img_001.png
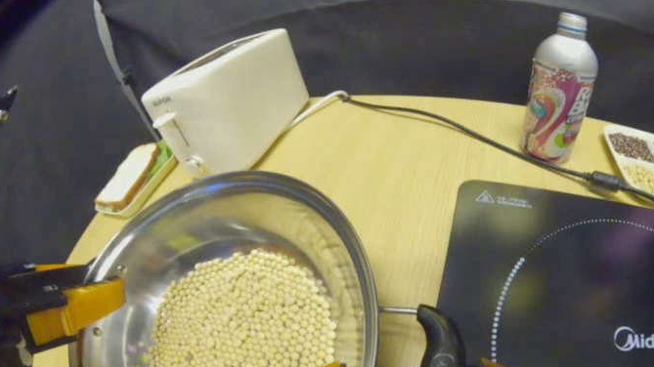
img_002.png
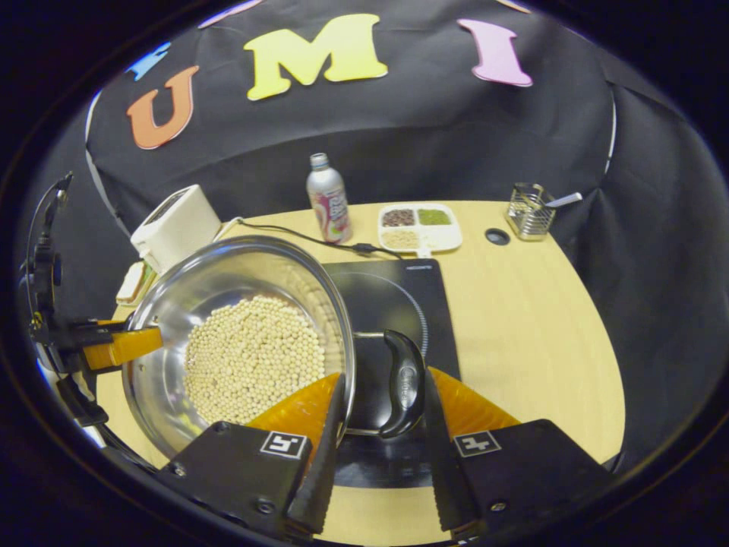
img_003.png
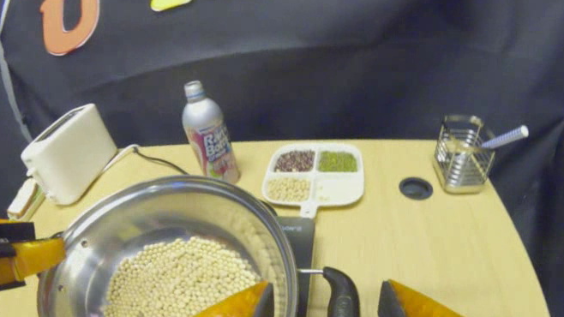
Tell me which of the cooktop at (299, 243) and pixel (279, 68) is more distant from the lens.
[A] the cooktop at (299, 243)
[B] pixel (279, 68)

[B]

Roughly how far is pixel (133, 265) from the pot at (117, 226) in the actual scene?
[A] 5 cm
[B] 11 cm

[A]

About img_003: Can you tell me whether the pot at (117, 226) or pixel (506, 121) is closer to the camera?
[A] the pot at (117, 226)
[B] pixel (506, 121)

[A]

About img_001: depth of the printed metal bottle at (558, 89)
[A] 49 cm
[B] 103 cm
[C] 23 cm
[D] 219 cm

[C]

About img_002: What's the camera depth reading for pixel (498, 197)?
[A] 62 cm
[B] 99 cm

[A]

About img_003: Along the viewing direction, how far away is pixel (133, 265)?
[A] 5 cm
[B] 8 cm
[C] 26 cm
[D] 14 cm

[C]

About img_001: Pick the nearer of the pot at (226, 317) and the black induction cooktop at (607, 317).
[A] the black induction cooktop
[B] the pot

[A]

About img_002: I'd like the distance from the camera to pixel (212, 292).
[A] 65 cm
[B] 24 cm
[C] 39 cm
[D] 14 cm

[B]

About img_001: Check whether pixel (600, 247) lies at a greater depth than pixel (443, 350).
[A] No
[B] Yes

[B]

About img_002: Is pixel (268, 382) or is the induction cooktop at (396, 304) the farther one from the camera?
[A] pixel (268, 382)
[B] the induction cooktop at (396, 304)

[B]

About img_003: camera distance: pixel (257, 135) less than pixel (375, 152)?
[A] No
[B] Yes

[A]

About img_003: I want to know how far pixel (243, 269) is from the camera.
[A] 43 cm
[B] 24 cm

[B]

